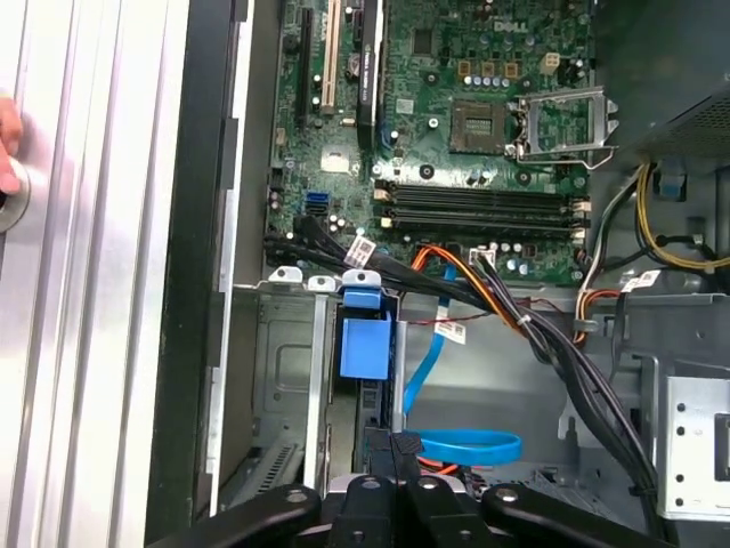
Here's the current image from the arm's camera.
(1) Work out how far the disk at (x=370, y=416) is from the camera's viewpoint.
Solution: Approx. 205mm
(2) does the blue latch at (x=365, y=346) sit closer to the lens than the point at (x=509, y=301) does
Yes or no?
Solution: Yes
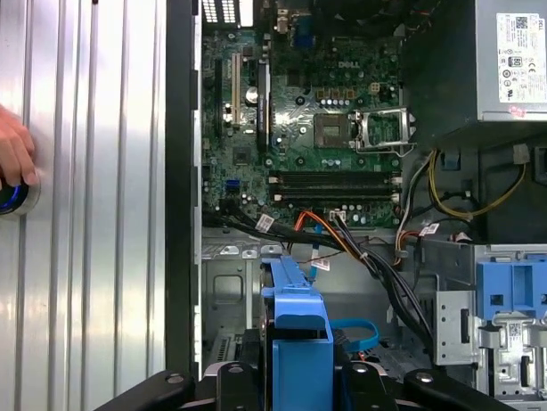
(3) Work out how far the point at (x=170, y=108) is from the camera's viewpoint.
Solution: Approx. 270mm
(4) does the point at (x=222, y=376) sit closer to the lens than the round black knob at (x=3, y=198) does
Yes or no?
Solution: Yes
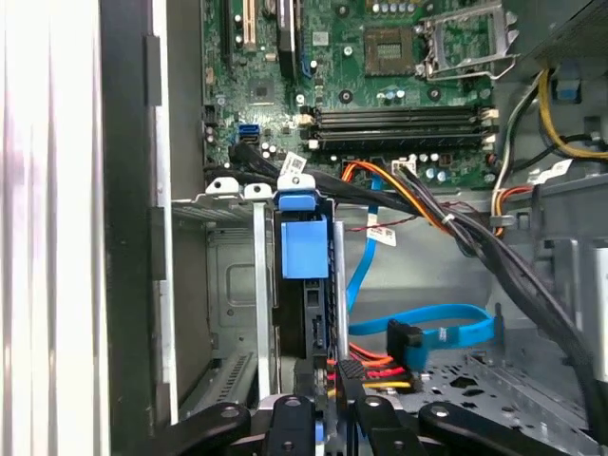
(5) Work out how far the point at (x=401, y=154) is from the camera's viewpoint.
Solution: Approx. 310mm
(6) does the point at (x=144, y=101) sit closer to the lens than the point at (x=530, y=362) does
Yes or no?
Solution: Yes
